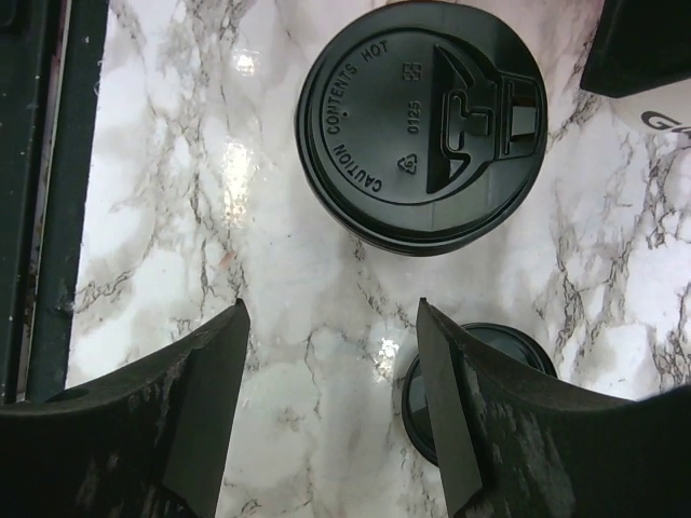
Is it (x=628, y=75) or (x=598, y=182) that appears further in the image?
(x=598, y=182)

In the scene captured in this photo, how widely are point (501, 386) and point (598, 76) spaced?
9.9cm

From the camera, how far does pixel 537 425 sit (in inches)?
2.19

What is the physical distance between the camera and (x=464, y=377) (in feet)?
0.29

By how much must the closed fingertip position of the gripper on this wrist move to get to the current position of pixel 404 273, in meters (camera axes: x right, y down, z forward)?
(0.040, -0.012, 0.112)

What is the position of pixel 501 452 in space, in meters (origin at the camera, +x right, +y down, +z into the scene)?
(0.025, 0.031, 0.069)

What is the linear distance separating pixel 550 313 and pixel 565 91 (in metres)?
0.14

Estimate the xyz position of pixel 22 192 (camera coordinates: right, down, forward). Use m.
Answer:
(-0.203, -0.043, 0.261)

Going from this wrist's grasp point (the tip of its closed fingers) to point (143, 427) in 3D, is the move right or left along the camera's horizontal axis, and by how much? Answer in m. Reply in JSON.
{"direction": "left", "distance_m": 0.030}

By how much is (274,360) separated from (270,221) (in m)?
0.09

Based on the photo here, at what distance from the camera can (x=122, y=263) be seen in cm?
26.1

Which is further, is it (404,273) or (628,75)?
(404,273)

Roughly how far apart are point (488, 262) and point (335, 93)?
16.0 centimetres

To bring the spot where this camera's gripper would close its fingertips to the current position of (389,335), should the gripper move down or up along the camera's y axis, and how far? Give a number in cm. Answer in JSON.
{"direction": "down", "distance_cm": 2.6}

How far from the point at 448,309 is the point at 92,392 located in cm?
21.4

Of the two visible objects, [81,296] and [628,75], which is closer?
[628,75]

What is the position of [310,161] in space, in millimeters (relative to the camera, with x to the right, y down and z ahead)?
(-13, -35, 148)

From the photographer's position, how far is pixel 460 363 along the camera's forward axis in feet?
0.31

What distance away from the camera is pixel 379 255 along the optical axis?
0.26m

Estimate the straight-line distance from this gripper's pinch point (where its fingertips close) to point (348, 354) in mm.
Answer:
120

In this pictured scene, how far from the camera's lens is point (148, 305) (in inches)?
10.28

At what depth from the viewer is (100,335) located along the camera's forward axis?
261mm

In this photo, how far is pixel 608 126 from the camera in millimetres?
260

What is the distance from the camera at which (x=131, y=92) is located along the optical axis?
0.849 feet

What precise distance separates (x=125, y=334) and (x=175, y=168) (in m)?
0.11
